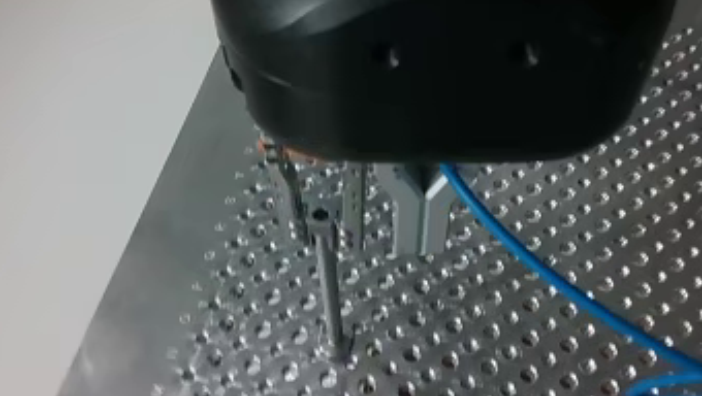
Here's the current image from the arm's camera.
How far is the surface at (694, 351) from where the picture was taken (inches)? Answer in JSON. -> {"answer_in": 13}
i need the depth for the surface at (261, 372)
Report lengths in inches. Answer in JSON. -> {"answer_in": 13}
Guess how far the surface at (265, 324) is from the lens. Report lengths in inches. Answer in JSON. -> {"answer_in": 13}
What's the spatial distance between the surface at (374, 324) and the surface at (141, 269) (inches)? Answer in JSON. -> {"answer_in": 5}
